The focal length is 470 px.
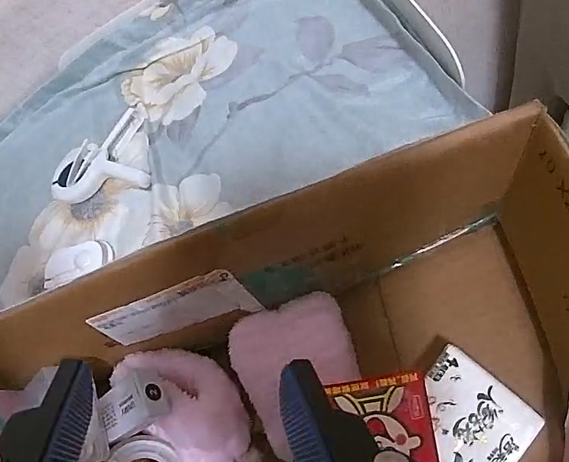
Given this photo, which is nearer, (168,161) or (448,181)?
(448,181)

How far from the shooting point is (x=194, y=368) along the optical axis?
0.217m

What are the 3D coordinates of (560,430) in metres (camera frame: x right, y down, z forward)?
(0.149, 0.098, 0.199)

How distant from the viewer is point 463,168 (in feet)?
0.602

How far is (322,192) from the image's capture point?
0.174 m

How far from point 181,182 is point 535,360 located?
23.9 centimetres

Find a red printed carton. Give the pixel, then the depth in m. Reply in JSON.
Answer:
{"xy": [383, 412], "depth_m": 0.183}

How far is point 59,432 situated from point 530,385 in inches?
8.78

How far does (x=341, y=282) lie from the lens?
0.240 meters

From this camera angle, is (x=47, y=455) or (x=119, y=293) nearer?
(x=47, y=455)

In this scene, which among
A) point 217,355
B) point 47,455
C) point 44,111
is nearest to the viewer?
point 47,455

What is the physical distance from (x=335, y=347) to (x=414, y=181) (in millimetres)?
81

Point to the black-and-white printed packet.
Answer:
(486, 420)

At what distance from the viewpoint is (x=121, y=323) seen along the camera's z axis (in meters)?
0.209

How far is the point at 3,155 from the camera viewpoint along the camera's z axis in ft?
1.187

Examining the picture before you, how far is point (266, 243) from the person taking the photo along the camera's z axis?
0.190 metres

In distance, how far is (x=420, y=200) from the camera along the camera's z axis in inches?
7.76

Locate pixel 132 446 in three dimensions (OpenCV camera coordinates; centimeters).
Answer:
(-6.8, 10.3, 19.9)
